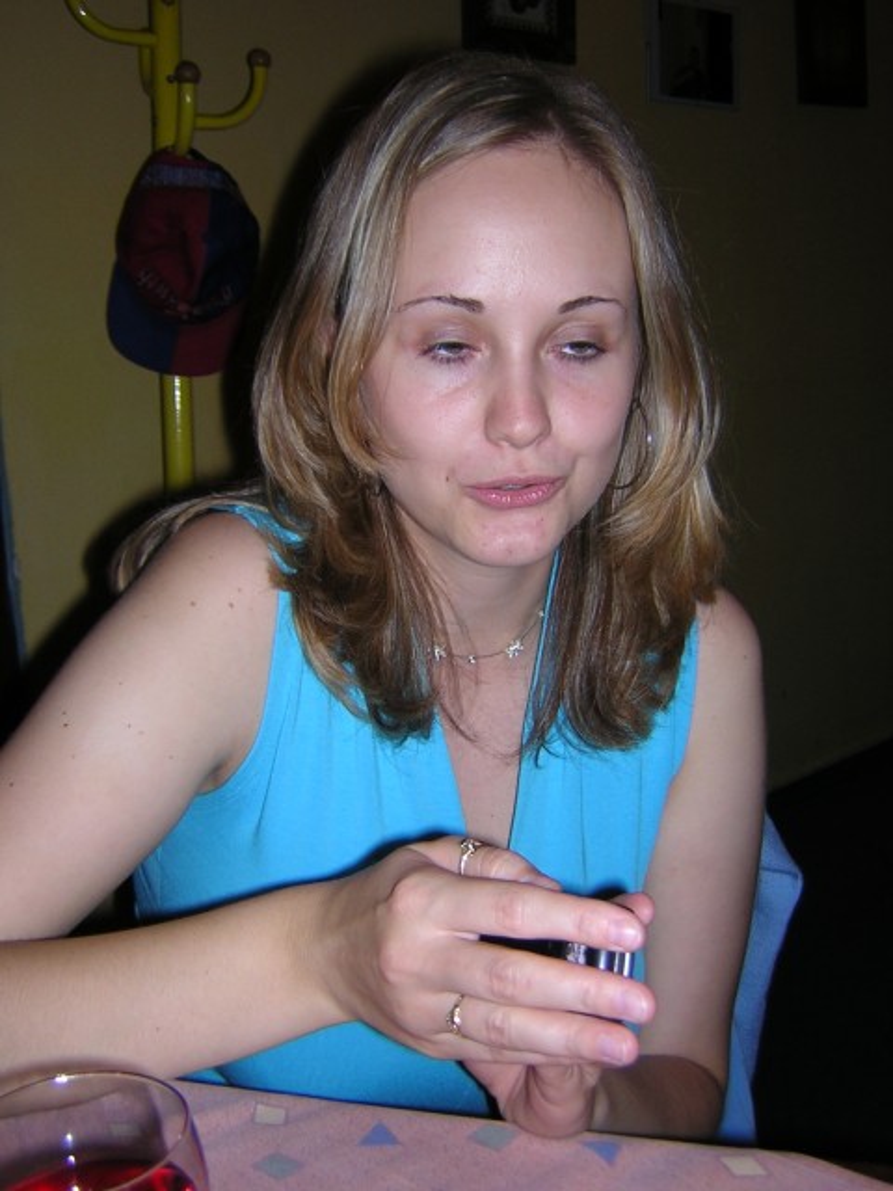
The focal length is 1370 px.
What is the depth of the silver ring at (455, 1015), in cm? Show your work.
Endpoints: (458, 995), (457, 1035)
Real size ≈ 1.5 cm
Size in pixels = sqrt((458 - 457)^2 + (1035 - 995)^2) = 40 px
Distance = focal length * real size / size in pixels = 1370 * 1.5 / 40 = 51.4 cm
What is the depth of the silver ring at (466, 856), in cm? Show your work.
Endpoints: (478, 840), (458, 874)
Real size ≈ 1.5 cm
Size in pixels = sqrt((478 - 458)^2 + (874 - 840)^2) = 39 px
Distance = focal length * real size / size in pixels = 1370 * 1.5 / 39 = 52.7 cm
